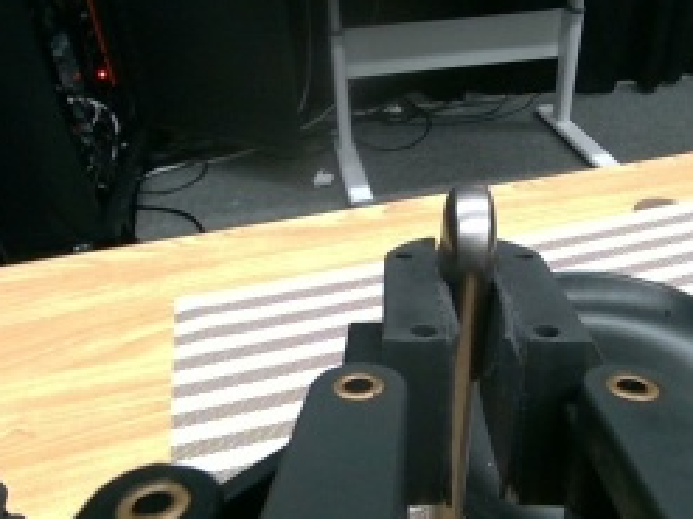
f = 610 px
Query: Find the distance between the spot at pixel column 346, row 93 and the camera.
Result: It's 1.78 metres away.
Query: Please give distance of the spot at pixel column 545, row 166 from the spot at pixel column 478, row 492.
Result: 1.63 metres
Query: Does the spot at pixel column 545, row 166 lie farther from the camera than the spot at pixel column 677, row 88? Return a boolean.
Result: false
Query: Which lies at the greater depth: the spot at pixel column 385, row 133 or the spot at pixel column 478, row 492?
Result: That would be the spot at pixel column 385, row 133.
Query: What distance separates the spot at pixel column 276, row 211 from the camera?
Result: It's roughly 1.69 metres from the lens.
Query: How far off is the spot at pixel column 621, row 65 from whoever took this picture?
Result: Depth: 2.17 metres.
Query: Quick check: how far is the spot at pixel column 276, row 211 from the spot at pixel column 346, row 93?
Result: Roughly 0.41 metres in a straight line.
